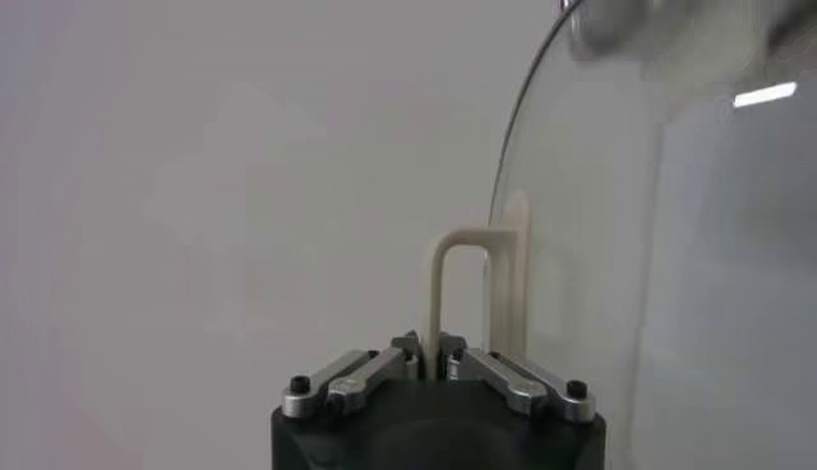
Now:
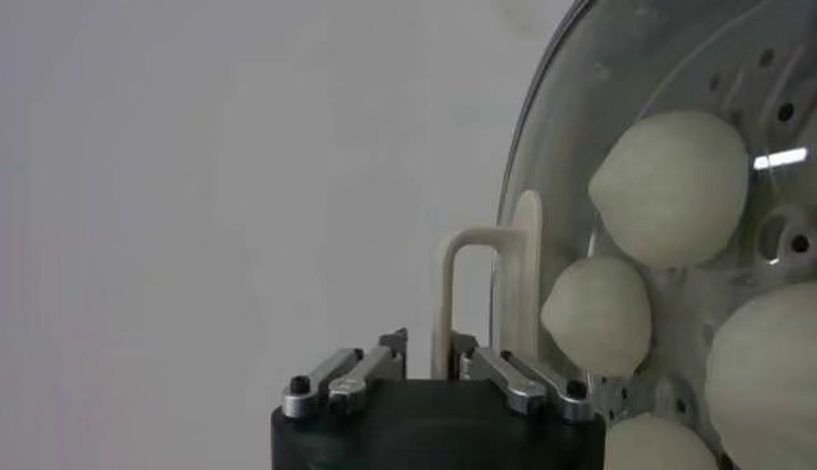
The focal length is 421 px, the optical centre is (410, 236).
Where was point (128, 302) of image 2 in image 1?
[221, 48]
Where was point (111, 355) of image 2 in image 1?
[208, 95]
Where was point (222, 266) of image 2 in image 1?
[303, 16]
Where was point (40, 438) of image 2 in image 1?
[153, 164]
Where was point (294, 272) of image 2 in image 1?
[366, 23]
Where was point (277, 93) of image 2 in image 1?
out of view
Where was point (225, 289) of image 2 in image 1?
[305, 37]
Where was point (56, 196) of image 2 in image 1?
out of view
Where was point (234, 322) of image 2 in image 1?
[313, 67]
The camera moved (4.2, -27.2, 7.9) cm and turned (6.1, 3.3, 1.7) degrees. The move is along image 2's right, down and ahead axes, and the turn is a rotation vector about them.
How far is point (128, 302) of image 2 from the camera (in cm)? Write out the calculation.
Match in image 1: (221, 48)
Lens distortion: small
Corrected for the turn = (221, 48) rotated by (-6.1, -3.3, -1.7) degrees = (195, 101)
Disparity in y = 101 - 302 = -201 px
Pixels from centre = 101 - 236 = -135 px
Depth = (focal length * move down - pixels from centre * move ahead) / disparity = (421 * (-27.2) - (-135) * 7.9) / (-201) = (-11451.2 - (-1066.5)) / (-201) = -10384.7 / (-201) = 51.7 cm
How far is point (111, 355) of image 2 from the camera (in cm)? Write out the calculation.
Match in image 1: (208, 95)
Lens distortion: small
Corrected for the turn = (208, 95) rotated by (-6.1, -3.3, -1.7) degrees = (180, 146)
Disparity in y = 146 - 355 = -209 px
Pixels from centre = 146 - 236 = -90 px
Depth = (focal length * move down - pixels from centre * move ahead) / disparity = (421 * (-27.2) - (-90) * 7.9) / (-209) = (-11451.2 - (-711)) / (-209) = -10740.2 / (-209) = 51.4 cm
